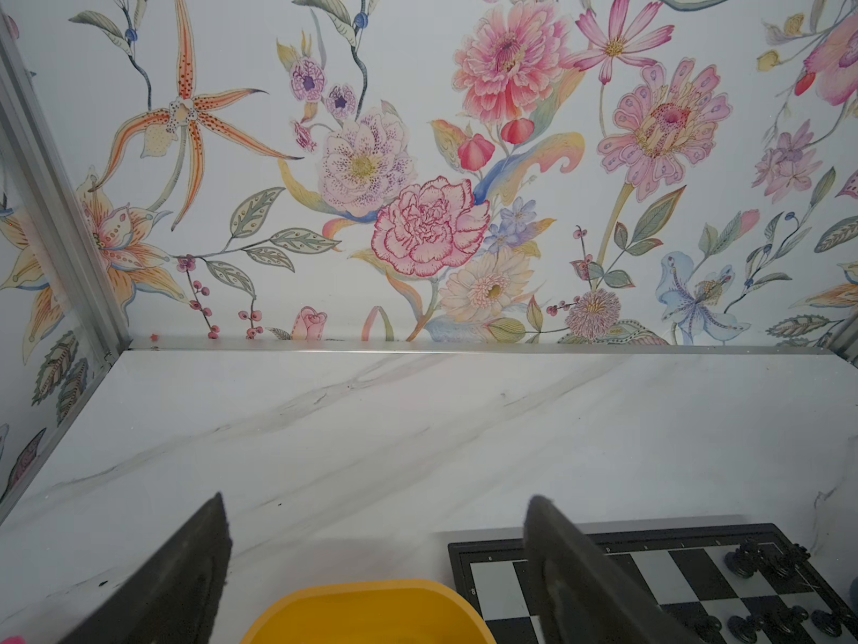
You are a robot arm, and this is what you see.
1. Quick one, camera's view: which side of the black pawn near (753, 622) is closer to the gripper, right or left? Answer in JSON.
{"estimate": "left"}
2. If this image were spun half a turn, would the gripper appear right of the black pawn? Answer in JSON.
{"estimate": "yes"}
